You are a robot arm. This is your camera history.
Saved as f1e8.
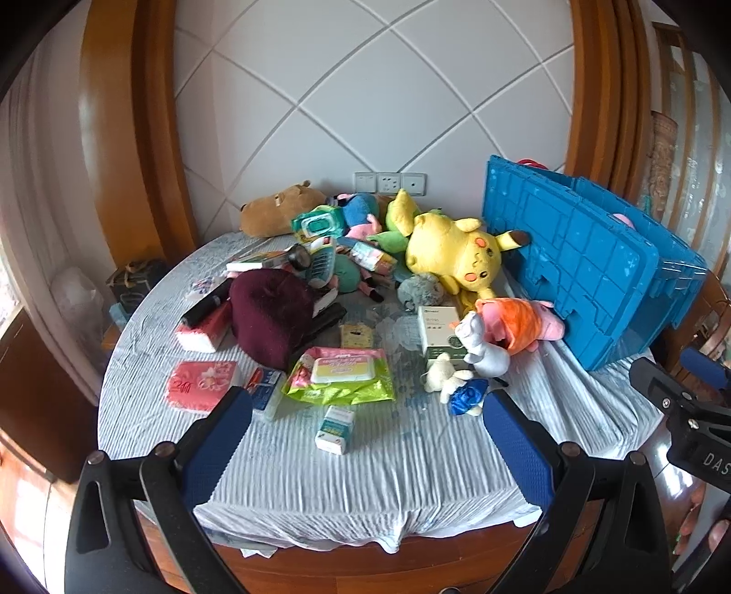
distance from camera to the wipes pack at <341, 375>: 40 cm
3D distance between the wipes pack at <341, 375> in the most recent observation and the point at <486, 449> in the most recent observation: 25 cm
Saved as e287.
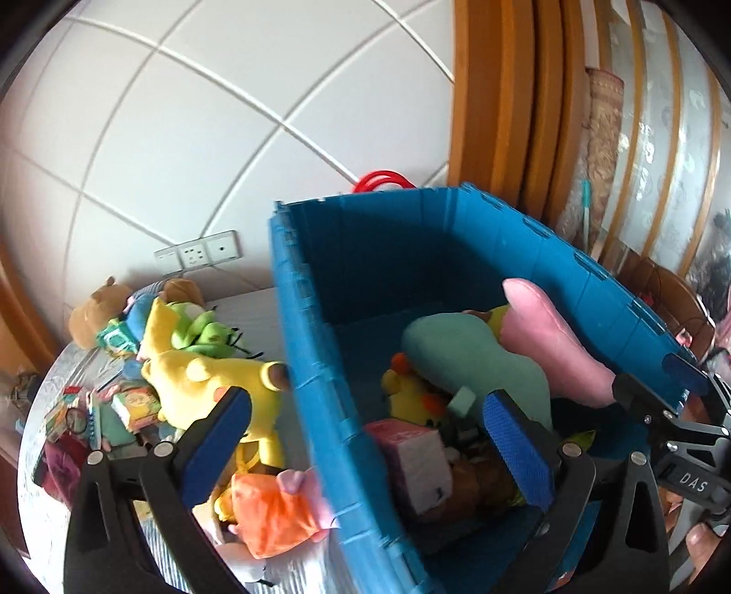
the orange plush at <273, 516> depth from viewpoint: 27 cm
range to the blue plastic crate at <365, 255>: 56 cm
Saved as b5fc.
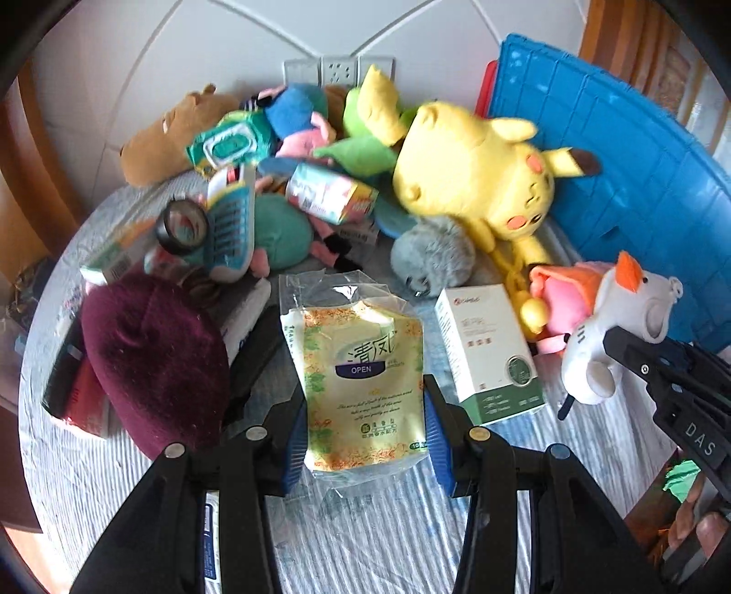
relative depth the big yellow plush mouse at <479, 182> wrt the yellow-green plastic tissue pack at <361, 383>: 16 cm
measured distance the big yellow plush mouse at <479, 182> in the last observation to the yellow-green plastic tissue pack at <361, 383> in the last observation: 26 cm
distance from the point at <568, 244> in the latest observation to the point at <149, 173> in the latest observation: 80 cm
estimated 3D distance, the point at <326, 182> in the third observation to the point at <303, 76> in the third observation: 45 cm
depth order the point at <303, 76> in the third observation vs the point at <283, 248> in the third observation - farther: The point at <303, 76> in the third observation
